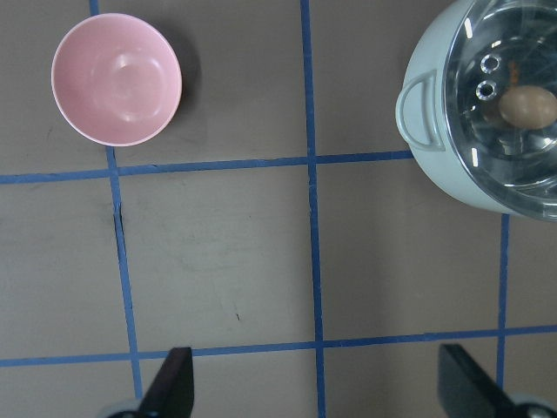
The z-distance from the camera to pixel <274, 132> is 48.4 cm.
Pixel <57, 148> sits 48.2 cm from the camera.
Pixel <278, 86> is at a depth of 47.6 cm.
The direct distance between pixel <274, 132> and pixel <307, 52> works out to 10.0 cm.
Measured from the camera, pixel <485, 36> is 43.0 cm away.
Relative to the camera, pixel <307, 52> sits at a depth of 47.2 cm.
The camera's distance to pixel <223, 297> comes out to 51.3 cm.
The camera's distance to pixel <123, 24> comes out to 41.9 cm.
